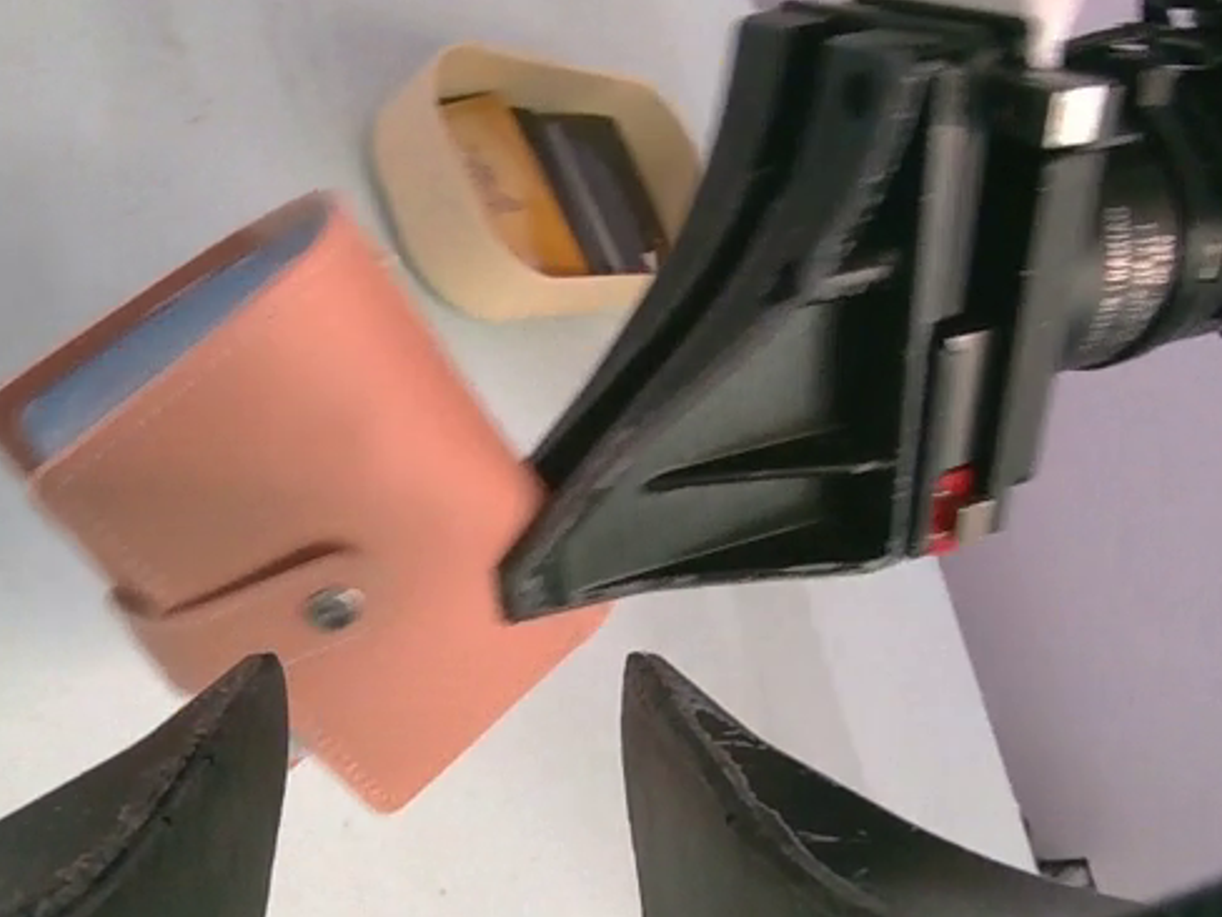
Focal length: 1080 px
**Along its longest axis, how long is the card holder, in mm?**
Roughly 109 millimeters

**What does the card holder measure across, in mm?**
Roughly 74 millimeters

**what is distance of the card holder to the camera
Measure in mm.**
Roughly 181 millimeters

